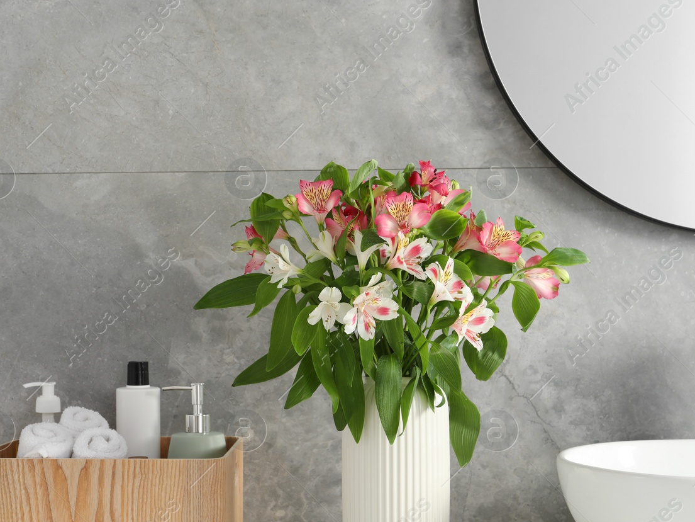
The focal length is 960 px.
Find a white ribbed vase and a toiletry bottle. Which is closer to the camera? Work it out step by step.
White ribbed vase: at (396, 489), depth ≈ 96.9 cm
Toiletry bottle: at (139, 412), depth ≈ 109.1 cm
Compare the depths: 96.9 < 109.1
Closer to the camera: white ribbed vase
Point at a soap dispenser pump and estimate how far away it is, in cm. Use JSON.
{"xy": [197, 432], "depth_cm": 106.0}
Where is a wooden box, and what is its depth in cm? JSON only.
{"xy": [105, 507], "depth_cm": 100.6}
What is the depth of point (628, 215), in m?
1.189
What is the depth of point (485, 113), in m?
1.183
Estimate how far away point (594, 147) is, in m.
1.171
